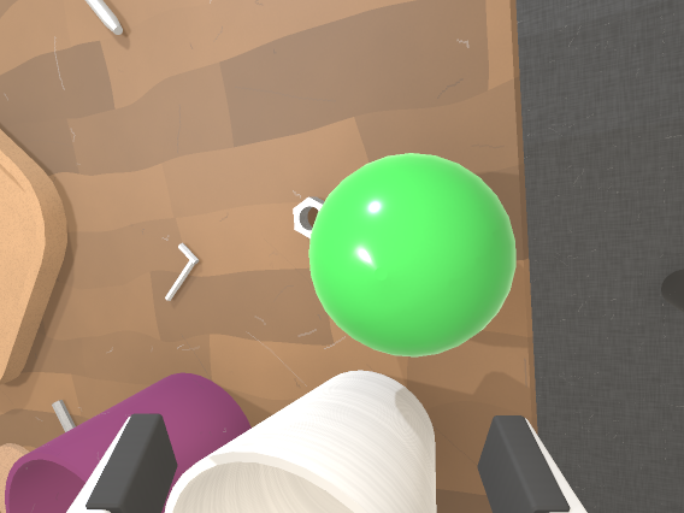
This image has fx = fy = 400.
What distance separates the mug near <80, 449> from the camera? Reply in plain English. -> In this image, the depth of the mug near <80, 449> is roughly 155 millimetres.
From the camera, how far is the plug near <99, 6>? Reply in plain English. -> The depth at the plug near <99, 6> is 200 millimetres.
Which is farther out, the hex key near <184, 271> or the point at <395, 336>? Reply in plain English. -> Between the hex key near <184, 271> and the point at <395, 336>, the greater distance from the camera belongs to the hex key near <184, 271>.
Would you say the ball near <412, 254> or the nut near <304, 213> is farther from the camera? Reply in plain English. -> Of the ball near <412, 254> and the nut near <304, 213>, the more remote from the camera is the nut.
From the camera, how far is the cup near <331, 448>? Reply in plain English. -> The distance between the lens and the cup near <331, 448> is 112 millimetres.
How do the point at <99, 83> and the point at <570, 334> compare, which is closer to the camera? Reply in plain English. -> In the comparison between the point at <99, 83> and the point at <570, 334>, the closer to the camera is the point at <99, 83>.
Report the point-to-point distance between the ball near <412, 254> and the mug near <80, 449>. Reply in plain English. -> A straight line from the ball near <412, 254> to the mug near <80, 449> would be 156 millimetres long.
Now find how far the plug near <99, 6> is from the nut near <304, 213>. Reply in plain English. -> As the crow flies, the nut near <304, 213> to the plug near <99, 6> is 152 millimetres.
